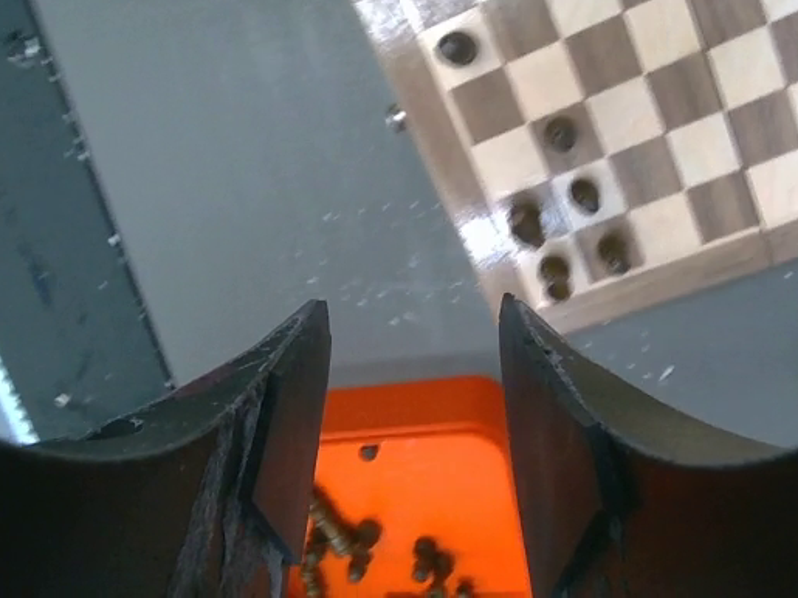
How far would my fingertips travel in a straight line to get to the checked wooden chessboard at (x=653, y=59)? A rough figure will do. Use a full sentence.
Answer:
The checked wooden chessboard at (x=653, y=59) is located 20 cm from the end effector's fingertips.
how far till the fingertips are even with the orange tray at (x=439, y=481)
A rough figure will do. Use a full sentence.
Answer:
For the fingertips to be even with the orange tray at (x=439, y=481), the arm must advance 5 cm.
What lateral offset separates the orange tray at (x=439, y=481) from the gripper's fingertips? A rough figure will do. Use a full sentence.
Answer:
The lateral shift required before the jaws line up with the orange tray at (x=439, y=481) is 1 cm right.
